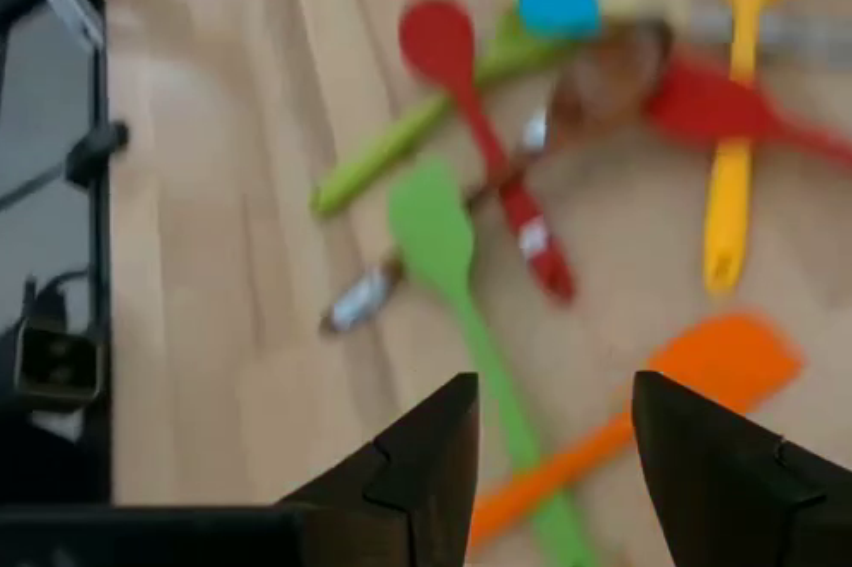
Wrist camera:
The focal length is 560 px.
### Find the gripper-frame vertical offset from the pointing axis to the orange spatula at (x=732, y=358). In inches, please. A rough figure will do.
2 in down

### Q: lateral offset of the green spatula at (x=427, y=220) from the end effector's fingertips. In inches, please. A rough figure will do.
2 in left

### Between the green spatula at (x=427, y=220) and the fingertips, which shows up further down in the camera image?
the fingertips

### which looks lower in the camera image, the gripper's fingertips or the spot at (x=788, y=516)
the spot at (x=788, y=516)

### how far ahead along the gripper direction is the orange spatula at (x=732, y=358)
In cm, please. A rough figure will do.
approximately 10 cm

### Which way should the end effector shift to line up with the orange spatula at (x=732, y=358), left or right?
right

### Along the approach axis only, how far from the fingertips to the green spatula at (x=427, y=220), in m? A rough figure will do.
approximately 0.17 m

